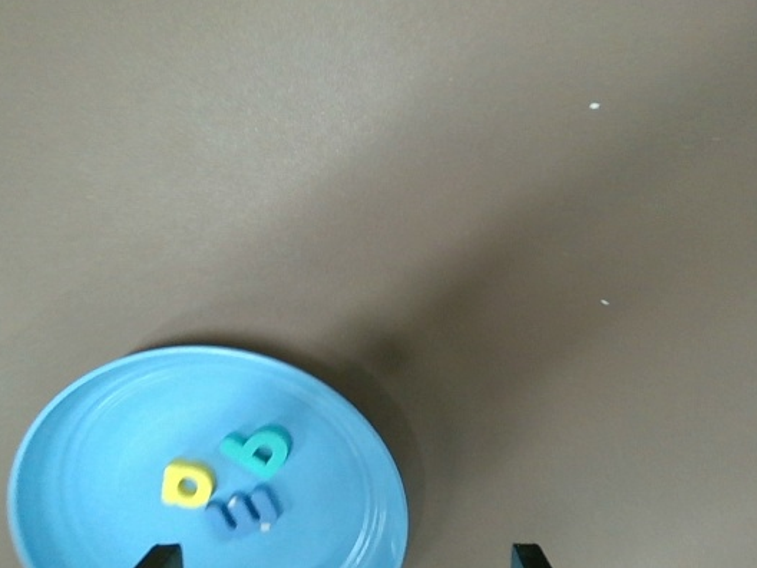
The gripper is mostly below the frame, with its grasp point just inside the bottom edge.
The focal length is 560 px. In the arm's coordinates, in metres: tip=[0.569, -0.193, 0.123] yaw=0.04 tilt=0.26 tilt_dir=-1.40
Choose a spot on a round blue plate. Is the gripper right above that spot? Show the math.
Round blue plate: at (79, 425)
Where the gripper would land: (353, 405)
Gap right in the picture ≈ -0.134 m
Gap up in the picture ≈ -0.012 m
Picture right, in the arm's axes = (cos(yaw), sin(yaw)) = (cos(0.04), sin(0.04)) = (0.999, 0.040)
Picture up, in the arm's axes = (-sin(yaw), cos(yaw)) = (-0.040, 0.999)
Move = gap right × picture right + gap up × picture up = -0.134 × (0.999, 0.040) + (-0.012) × (-0.040, 0.999) = (-0.133, -0.017) m
Target = tip + move = (0.569, -0.193) + (-0.133, -0.017) = (0.436, -0.210) m
Length of the move = √((-0.133)² + (-0.017)²) = 0.134 m
Lined up (within 0.02 m)? 0.134 ≥ 0.02, so no
